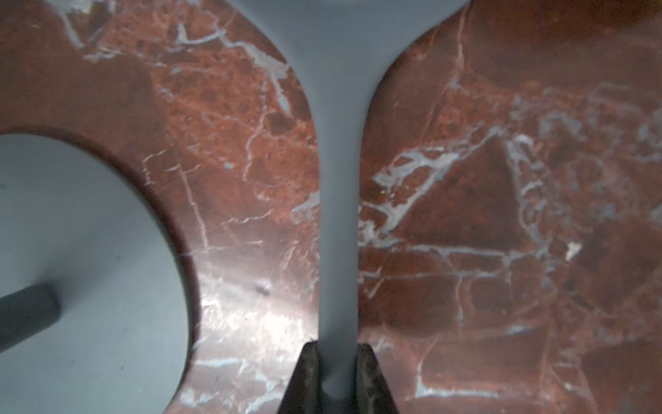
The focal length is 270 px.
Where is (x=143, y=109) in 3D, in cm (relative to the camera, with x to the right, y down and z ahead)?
(-7.5, -3.6, 10.8)

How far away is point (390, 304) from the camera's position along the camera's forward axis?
0.106 meters

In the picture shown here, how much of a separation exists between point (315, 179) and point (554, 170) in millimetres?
83

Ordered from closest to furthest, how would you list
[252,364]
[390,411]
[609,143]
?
[390,411] < [609,143] < [252,364]

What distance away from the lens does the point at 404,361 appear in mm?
109

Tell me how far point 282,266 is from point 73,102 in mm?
106

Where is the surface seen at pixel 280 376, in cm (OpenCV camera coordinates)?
(-2.2, 6.8, 11.8)

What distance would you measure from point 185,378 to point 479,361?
127mm

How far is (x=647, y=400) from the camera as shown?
9.9 cm

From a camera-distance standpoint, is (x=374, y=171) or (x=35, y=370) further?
(x=35, y=370)

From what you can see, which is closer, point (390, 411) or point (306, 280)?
point (390, 411)

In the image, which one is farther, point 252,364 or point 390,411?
point 252,364

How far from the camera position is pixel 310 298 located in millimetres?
110

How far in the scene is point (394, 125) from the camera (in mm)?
95

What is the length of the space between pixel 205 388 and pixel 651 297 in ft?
0.585

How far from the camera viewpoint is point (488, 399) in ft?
0.350

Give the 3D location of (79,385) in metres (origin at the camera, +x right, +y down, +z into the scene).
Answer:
(-0.118, 0.078, 0.129)

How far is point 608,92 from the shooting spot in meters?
0.085

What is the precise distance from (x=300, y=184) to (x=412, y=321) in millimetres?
66

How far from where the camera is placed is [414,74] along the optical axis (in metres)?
0.092

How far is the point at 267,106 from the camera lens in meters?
0.101

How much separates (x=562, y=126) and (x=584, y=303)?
60 millimetres

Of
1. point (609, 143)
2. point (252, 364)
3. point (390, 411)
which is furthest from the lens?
point (252, 364)
